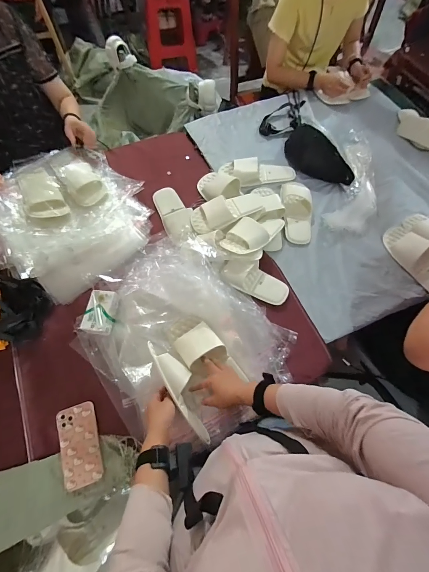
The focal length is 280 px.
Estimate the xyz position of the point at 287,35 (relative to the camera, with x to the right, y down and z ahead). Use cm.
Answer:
(27.0, -93.3, 103.3)

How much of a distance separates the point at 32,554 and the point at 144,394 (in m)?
0.412

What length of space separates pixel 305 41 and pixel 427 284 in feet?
3.275

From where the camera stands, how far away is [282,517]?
0.776 ft

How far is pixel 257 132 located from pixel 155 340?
0.832 meters

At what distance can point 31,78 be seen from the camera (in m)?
0.896

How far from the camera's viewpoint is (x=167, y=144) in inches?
39.68

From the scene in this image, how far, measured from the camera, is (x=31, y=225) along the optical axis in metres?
0.772

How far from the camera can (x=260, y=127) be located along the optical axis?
1.019m

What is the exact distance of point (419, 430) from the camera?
29.4cm

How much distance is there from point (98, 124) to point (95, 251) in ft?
2.509

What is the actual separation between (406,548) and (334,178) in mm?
958

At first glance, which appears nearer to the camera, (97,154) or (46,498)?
(46,498)

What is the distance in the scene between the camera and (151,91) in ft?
3.865

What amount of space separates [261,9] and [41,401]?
164.1 centimetres

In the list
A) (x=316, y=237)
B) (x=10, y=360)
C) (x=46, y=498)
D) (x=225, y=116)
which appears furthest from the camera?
(x=225, y=116)

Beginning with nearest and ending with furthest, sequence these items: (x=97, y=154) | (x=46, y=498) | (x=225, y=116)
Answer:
1. (x=46, y=498)
2. (x=97, y=154)
3. (x=225, y=116)

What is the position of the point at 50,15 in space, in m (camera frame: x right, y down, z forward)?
(-0.932, -1.540, 1.579)

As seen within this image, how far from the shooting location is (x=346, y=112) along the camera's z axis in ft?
3.415

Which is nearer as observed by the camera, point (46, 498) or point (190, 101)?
point (46, 498)

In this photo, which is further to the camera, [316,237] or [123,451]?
[316,237]

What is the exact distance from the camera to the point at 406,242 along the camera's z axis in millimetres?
800

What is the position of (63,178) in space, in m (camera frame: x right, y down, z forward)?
(-0.456, -0.325, 0.837)
